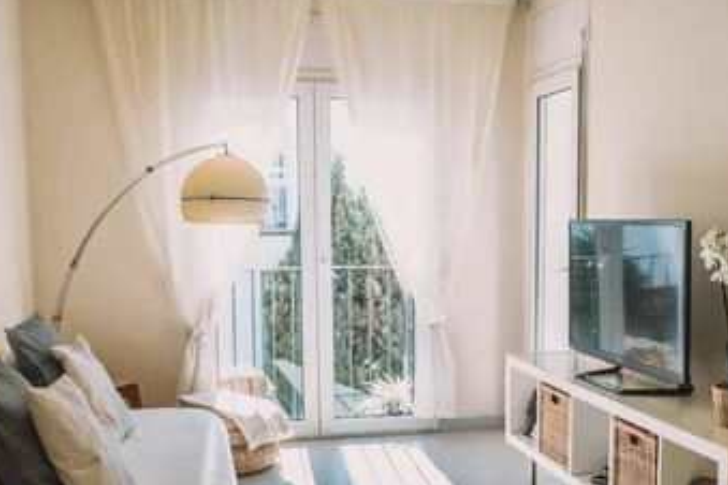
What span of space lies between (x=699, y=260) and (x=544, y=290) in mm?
1734

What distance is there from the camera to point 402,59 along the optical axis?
202 inches

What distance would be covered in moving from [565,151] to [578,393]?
5.87 ft

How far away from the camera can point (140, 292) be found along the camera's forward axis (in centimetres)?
503

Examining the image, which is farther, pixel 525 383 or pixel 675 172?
pixel 525 383

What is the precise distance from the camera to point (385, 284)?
5376mm

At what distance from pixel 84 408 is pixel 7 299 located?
1614mm

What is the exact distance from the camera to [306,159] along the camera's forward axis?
5190mm

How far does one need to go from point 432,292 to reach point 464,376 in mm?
579

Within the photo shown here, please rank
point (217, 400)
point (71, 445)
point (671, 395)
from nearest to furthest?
1. point (71, 445)
2. point (671, 395)
3. point (217, 400)

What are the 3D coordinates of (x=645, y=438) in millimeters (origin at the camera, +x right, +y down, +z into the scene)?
(956, 666, 2981)

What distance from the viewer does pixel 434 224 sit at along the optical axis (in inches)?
205

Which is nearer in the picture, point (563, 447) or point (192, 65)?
point (563, 447)

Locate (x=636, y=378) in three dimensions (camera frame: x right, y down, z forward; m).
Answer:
(1.09, 0.54, 3.52)

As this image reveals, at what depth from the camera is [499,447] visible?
5000 mm

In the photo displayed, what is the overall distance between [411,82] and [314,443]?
6.98 feet

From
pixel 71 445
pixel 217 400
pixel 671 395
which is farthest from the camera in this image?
pixel 217 400

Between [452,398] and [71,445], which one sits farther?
[452,398]

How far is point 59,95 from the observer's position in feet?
16.2

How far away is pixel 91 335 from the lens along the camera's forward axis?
5.01 metres

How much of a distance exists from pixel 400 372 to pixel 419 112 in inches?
61.0

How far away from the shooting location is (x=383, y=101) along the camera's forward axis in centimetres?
514

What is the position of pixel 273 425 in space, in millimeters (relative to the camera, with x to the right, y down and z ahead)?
(-458, 934, 4553)
